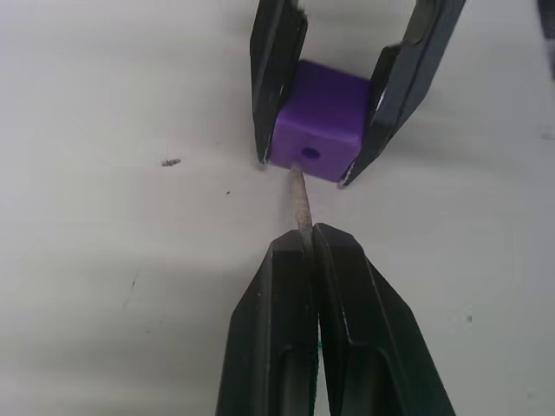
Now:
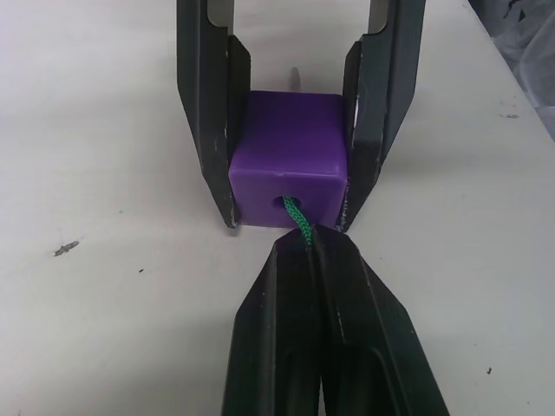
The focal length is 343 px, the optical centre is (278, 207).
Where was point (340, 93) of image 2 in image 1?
[368, 79]
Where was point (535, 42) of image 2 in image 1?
out of view
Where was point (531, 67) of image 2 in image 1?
out of view
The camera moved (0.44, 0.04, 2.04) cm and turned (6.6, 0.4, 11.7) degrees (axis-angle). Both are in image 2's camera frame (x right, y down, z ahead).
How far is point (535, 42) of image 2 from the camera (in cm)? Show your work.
Same point in image 1: out of view, so can't triangulate
Depth ~ 58.5 cm
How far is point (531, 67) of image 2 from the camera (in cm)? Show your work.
Same point in image 1: out of view, so can't triangulate
Depth ~ 59.0 cm
